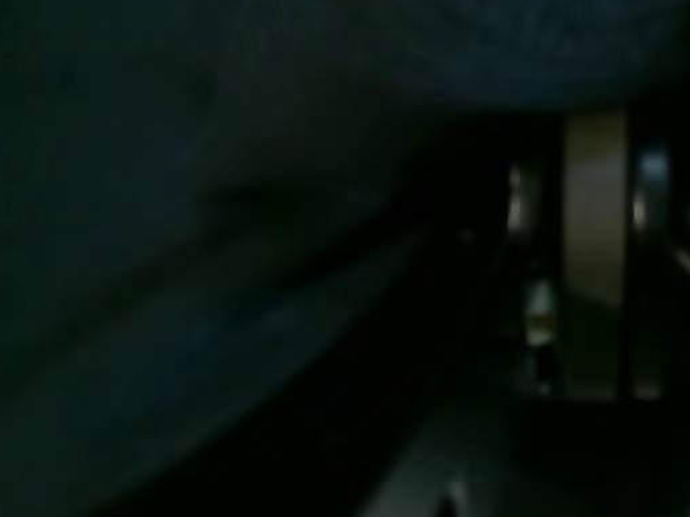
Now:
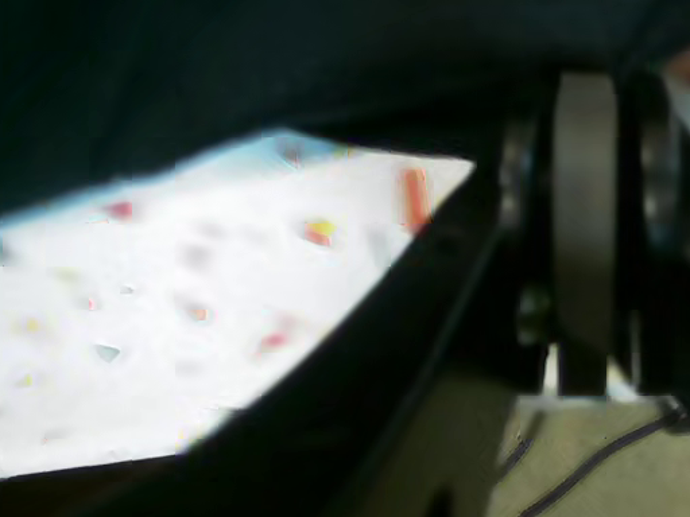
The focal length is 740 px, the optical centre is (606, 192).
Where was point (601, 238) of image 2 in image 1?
moved
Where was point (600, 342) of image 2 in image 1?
on the gripper
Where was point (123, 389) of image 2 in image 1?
out of view
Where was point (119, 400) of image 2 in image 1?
out of view
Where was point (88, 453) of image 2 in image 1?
out of view
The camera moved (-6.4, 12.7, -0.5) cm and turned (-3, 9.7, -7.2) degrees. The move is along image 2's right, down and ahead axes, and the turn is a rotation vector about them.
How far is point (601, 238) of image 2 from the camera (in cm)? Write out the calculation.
Same point in image 1: it moved, so can't triangulate
Depth by eye: about 9.5 cm
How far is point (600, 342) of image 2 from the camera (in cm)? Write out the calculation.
Same point in image 1: it moves with the camera, so can't triangulate
Depth by eye: about 9.9 cm
